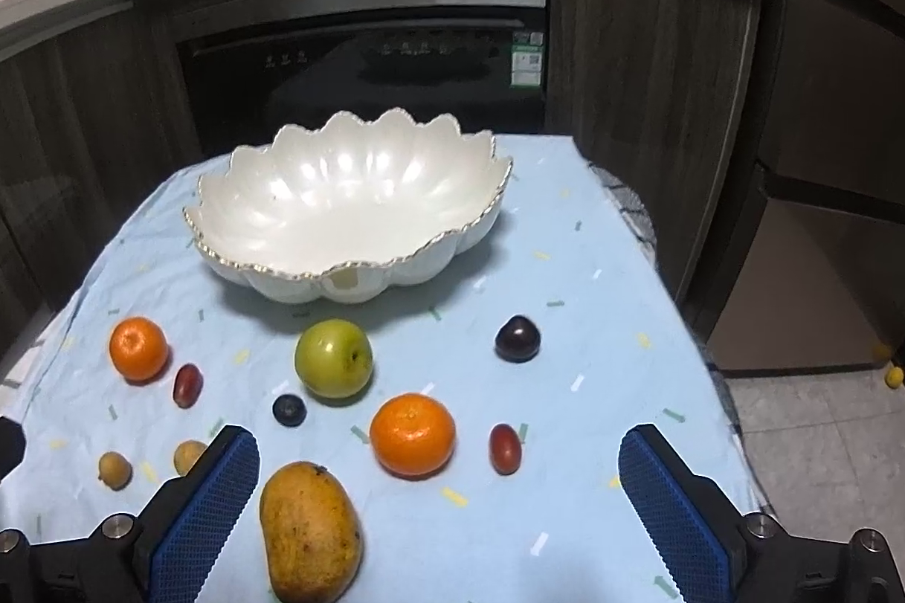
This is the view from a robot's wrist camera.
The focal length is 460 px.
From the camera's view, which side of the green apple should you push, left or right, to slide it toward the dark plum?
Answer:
Left
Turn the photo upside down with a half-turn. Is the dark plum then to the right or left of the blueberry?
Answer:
Left
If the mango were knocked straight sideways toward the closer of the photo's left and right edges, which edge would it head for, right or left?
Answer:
Left
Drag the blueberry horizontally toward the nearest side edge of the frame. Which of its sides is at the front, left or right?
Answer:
Left
